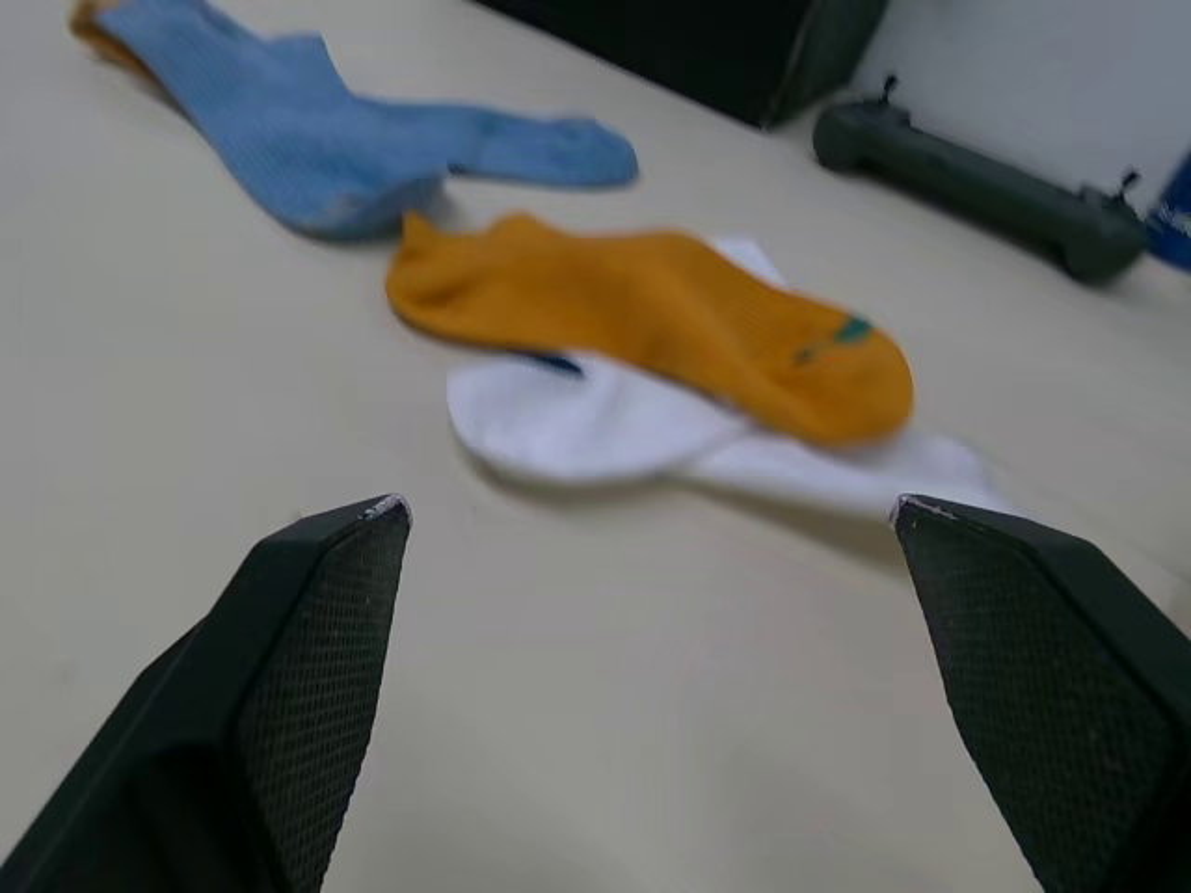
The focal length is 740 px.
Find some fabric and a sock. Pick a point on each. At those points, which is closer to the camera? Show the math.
Fabric: pixel (337, 162), depth ≈ 34.5 cm
Sock: pixel (655, 302), depth ≈ 28.8 cm
Comparison: 28.8 < 34.5
Closer to the camera: sock
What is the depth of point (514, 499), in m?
0.227
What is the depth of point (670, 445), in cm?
24.1
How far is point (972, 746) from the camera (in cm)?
8.3
